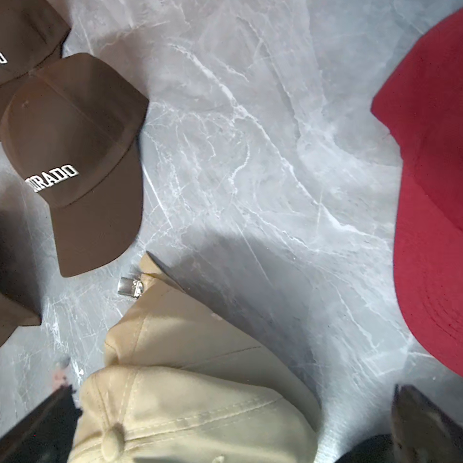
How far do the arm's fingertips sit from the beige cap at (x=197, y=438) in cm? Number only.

11.7

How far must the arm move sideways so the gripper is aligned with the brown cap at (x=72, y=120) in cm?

left 16.3

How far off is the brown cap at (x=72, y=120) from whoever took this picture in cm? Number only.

32.2

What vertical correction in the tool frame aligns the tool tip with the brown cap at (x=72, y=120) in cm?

up 2.8

